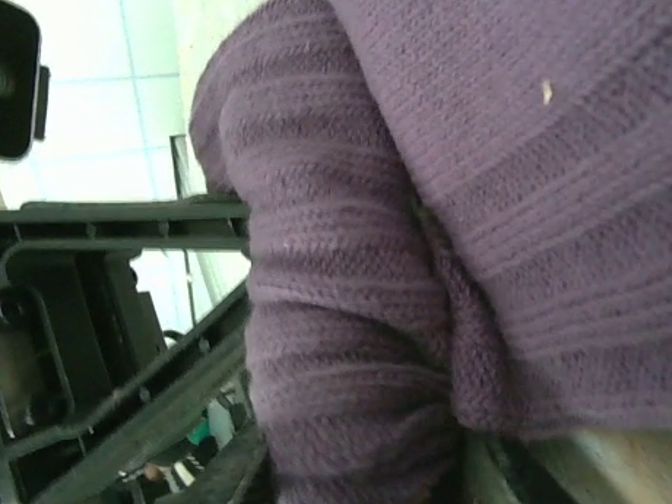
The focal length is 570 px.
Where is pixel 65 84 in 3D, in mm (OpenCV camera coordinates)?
(-202, -126, 429)

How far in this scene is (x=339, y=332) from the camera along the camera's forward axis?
3.22 inches

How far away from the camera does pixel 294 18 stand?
0.296 ft

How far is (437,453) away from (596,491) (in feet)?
0.075

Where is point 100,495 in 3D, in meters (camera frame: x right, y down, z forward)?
(-0.114, 0.118, 0.285)

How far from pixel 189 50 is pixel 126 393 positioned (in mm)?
274

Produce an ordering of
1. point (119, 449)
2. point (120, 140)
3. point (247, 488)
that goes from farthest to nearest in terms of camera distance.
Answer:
point (120, 140)
point (119, 449)
point (247, 488)

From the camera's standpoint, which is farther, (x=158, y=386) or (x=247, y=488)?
(x=158, y=386)

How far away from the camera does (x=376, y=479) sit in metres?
0.081

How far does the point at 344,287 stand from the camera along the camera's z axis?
0.271 feet

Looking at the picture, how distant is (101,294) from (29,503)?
50 mm

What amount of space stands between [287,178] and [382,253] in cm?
1.8

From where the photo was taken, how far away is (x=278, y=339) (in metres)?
0.085

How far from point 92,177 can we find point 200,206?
16.48 inches

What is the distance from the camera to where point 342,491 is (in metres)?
0.080

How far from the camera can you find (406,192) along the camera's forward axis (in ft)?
0.293

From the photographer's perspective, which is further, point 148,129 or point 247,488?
point 148,129

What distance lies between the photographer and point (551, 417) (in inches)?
3.19

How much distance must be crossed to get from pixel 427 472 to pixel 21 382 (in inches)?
3.49

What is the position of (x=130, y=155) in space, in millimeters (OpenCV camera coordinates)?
(-176, -83, 497)

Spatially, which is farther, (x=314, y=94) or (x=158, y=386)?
(x=158, y=386)

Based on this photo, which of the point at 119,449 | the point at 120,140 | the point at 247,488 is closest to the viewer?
the point at 247,488

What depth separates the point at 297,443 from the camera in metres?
0.081
